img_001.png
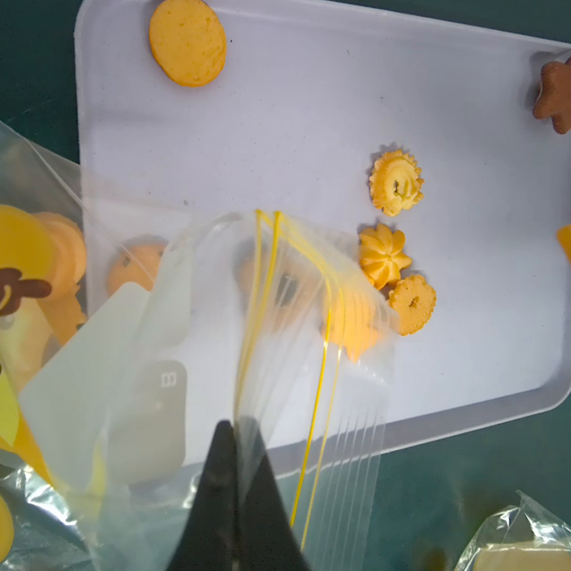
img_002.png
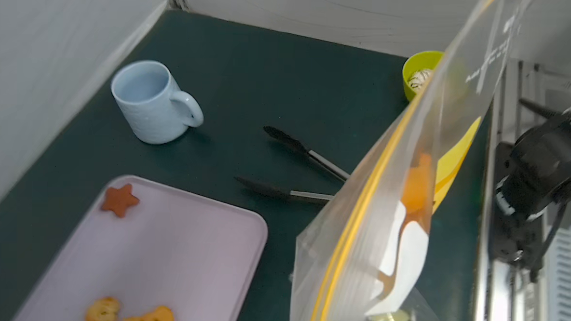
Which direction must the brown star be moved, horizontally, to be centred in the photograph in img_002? right
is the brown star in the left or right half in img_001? right
